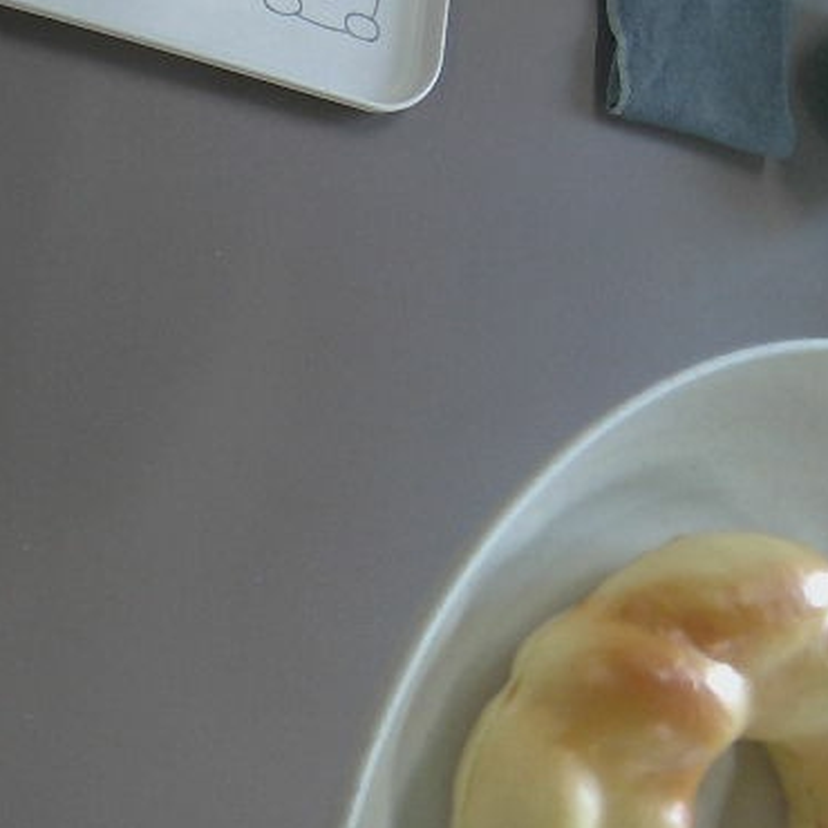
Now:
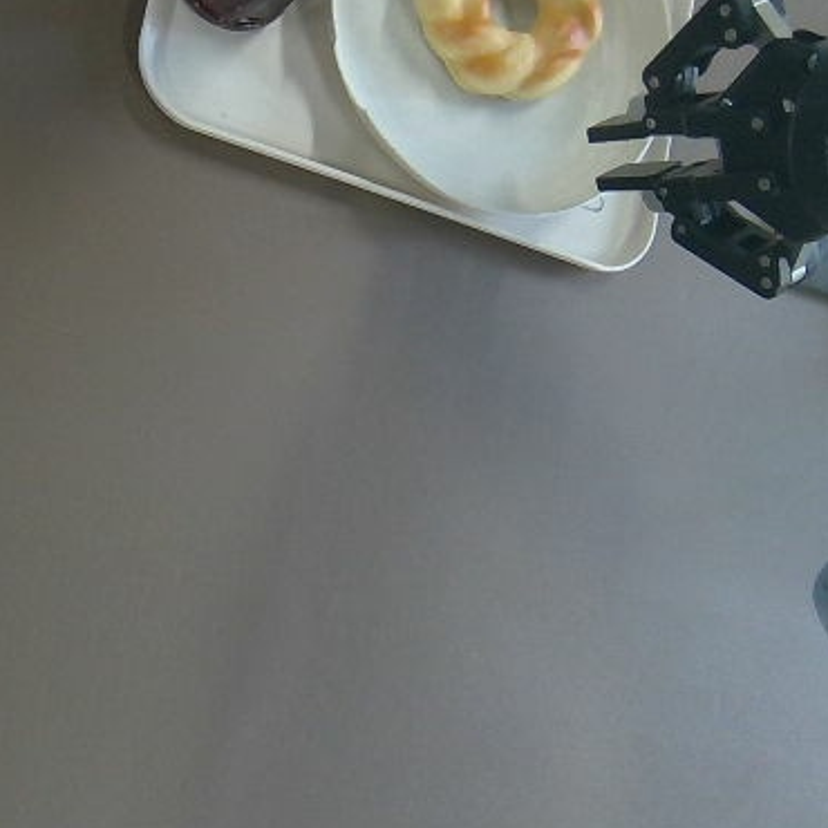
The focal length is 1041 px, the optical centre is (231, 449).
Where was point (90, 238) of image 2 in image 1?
out of view
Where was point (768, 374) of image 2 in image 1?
[600, 227]
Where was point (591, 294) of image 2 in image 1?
[377, 143]
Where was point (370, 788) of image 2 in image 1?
[139, 750]
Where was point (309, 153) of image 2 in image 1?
out of view
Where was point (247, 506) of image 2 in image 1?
out of view
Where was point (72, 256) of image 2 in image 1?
out of view
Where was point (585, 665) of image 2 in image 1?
[400, 581]
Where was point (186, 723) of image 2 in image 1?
out of view
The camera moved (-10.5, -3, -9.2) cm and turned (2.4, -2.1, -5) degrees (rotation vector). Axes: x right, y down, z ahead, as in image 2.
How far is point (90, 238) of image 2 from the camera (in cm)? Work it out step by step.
Match in image 1: out of view, so can't triangulate
Estimated depth ≈ 48.3 cm
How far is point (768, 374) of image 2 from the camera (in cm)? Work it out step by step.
Match in image 1: (600, 227)
Lens distortion: small
Without the rotation = (600, 227) rotated by (-2.4, 2.1, 5) degrees = (657, 304)
Disparity in x = 657 - 768 = -111 px
Pixels from centre = 657 - 231 = 426 px
Depth = (focal length · move right - pixels from centre · move ahead) / disparity = (1041 · (-10.5) - 426 · (-9.2)) / (-111) = (-10930.5 - (-3919.2)) / (-111) = -7011.3 / (-111) = 63.2 cm
